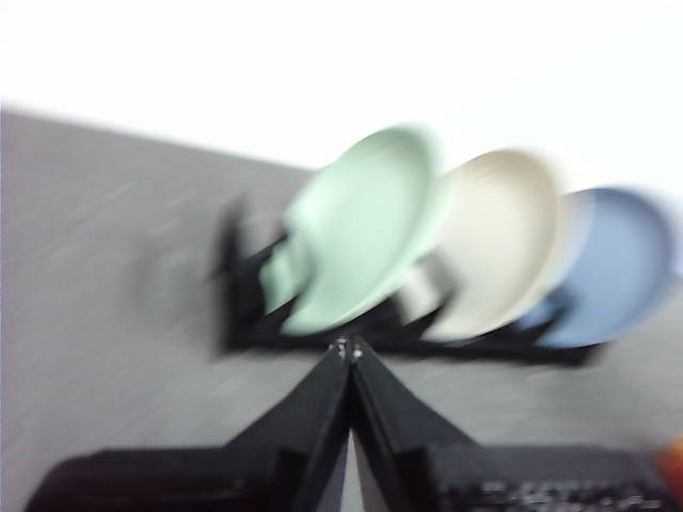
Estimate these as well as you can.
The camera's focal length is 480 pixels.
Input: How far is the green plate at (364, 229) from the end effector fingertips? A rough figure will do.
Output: 299 millimetres
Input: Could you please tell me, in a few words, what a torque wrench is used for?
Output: Tightening bolts to a set torque
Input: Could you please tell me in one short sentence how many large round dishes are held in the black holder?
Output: There are three large round dishes in the black holder.
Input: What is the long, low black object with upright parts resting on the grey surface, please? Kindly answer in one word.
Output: Rack
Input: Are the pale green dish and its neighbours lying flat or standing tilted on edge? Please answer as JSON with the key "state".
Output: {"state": "tilted on edge"}
